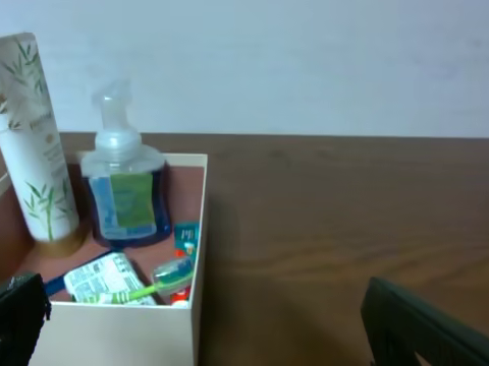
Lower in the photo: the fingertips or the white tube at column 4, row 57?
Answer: the fingertips
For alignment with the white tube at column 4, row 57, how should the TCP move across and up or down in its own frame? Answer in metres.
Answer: left: 0.15 m, then up: 0.05 m
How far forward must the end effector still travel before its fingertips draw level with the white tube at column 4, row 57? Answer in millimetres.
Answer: roughly 188 mm
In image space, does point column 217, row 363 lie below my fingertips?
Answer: yes
